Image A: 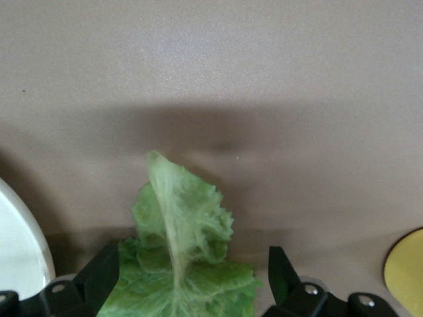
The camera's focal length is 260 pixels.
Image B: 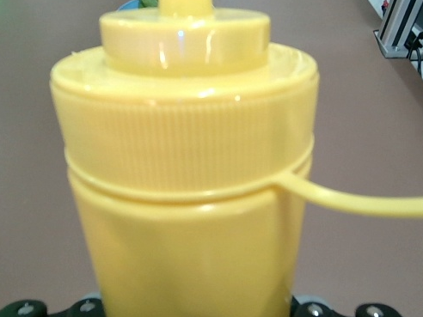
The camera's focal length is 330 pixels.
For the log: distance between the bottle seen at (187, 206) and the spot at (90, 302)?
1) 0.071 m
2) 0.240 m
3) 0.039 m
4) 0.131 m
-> 1
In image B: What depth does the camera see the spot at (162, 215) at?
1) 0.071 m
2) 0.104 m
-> 1
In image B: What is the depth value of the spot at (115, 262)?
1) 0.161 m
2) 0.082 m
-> 2
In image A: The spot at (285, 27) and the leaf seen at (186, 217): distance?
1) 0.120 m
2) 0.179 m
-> 1
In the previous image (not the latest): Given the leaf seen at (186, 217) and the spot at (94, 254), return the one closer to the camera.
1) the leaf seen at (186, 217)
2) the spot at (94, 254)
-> 1
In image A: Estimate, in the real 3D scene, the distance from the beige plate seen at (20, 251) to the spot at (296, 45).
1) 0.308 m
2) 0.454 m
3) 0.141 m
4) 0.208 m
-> 4
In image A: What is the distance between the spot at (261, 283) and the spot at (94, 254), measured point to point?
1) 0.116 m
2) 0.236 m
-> 1
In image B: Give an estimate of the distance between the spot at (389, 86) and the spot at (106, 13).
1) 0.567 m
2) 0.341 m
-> 1
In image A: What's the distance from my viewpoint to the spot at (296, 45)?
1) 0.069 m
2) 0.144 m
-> 2
